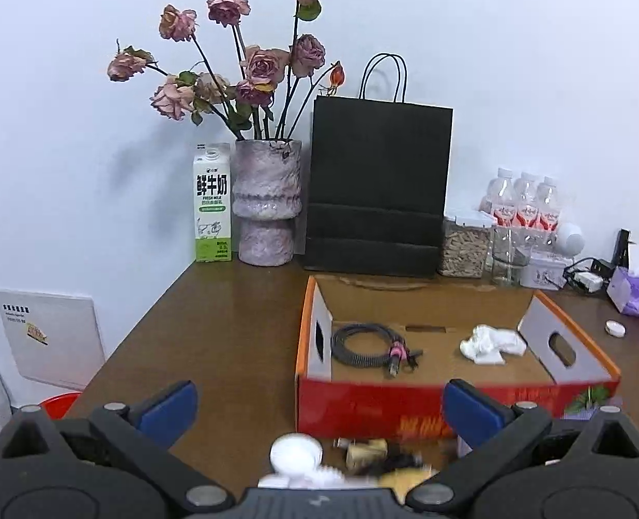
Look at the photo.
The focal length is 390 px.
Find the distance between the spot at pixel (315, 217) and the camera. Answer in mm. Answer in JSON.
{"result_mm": 711}

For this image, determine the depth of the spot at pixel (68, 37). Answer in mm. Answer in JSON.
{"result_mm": 692}

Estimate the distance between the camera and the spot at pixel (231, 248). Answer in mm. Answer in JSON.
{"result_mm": 794}

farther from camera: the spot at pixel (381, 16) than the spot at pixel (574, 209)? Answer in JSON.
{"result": false}

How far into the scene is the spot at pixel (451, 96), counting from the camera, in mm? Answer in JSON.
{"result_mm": 731}

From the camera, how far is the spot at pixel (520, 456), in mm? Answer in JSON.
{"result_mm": 68}

